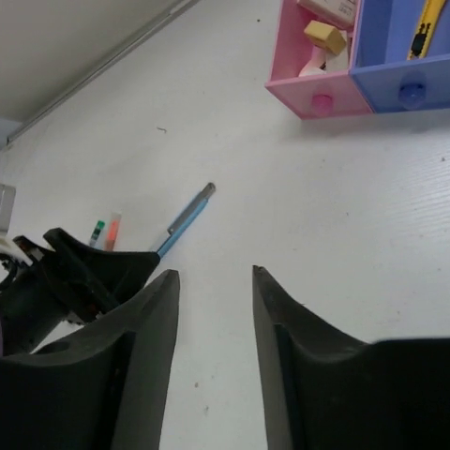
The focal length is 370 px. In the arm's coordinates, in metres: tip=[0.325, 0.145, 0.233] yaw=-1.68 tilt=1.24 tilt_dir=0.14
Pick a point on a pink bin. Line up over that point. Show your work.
Pink bin: at (330, 94)
Spot straight below the gripper: (370, 303)
Gap right in the image ≈ 0.003 m
Gap up in the image ≈ 0.171 m
Image right, in the arm's axes = (cos(yaw), sin(yaw)) = (cos(-1.68), sin(-1.68)) = (-0.109, -0.994)
Image up, in the arm's axes = (-sin(yaw), cos(yaw)) = (0.994, -0.109)
Move = gap right × image right + gap up × image up = 0.003 × (-0.109, -0.994) + 0.171 × (0.994, -0.109) = (0.170, -0.022) m
New position = tip + move = (0.325, 0.145) + (0.170, -0.022) = (0.495, 0.123) m
Length of the move = √(0.170² + (-0.022)²) = 0.171 m
Lined up already (within 0.02 m)? 0.171 ≥ 0.02, so no
